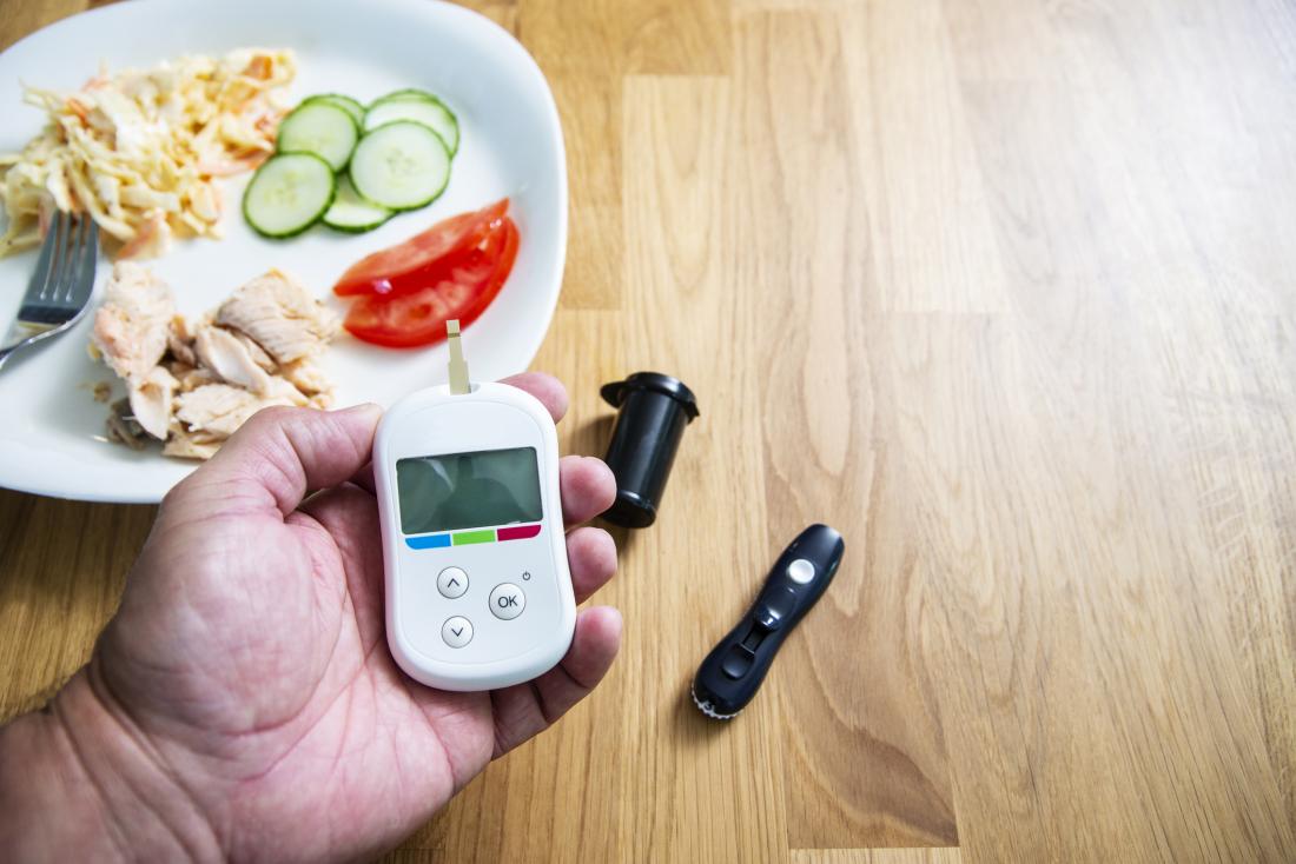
Taking depth into account, the cucumber slice at (401, 166) and the white glucose meter at (471, 533) are 19.5 centimeters apart.
The Euclidean distance from the cooked chicken piece at (279, 317) to the black lancing device at (767, 623) measures 21.6 centimeters.
Of the cucumber slice at (401, 166) and the white glucose meter at (471, 533), the one with the larger depth is the cucumber slice.
Straight-line distance, the tomato slice at (418, 254) to the black test strip vial at (645, 442): 12.1 centimeters.
Measured point to point, the surface at (1159, 394) and the surface at (364, 363) are 32.8 centimeters apart.
Looking through the camera, the black lancing device is about 45.0 centimeters away.
Seen from the camera, the black test strip vial lies at a depth of 46.5 centimeters.
